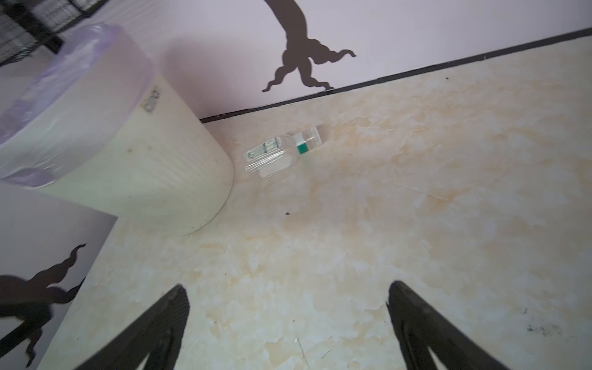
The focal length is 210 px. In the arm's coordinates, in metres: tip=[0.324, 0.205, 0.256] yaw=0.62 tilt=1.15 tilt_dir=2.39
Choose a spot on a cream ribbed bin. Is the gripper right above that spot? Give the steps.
Cream ribbed bin: pixel (143, 167)
Going straight down, the gripper lands at: (357, 323)
Error right in the picture ≈ -0.246 m
Error up in the picture ≈ 0.178 m
Picture right, in the arm's axes = (cos(yaw), sin(yaw)) = (cos(0.62), sin(0.62)) = (0.814, 0.581)
Picture up, in the arm's axes = (-sin(yaw), cos(yaw)) = (-0.581, 0.814)
Move = error right × picture right + error up × picture up = -0.246 × (0.814, 0.581) + 0.178 × (-0.581, 0.814) = (-0.304, 0.002) m
Target = tip + move = (0.324, 0.205) + (-0.304, 0.002) = (0.020, 0.207) m
Distance to move = √((-0.304)² + 0.002²) = 0.304 m
Lined up (within 0.02 m)? 0.304 ≥ 0.02, so no
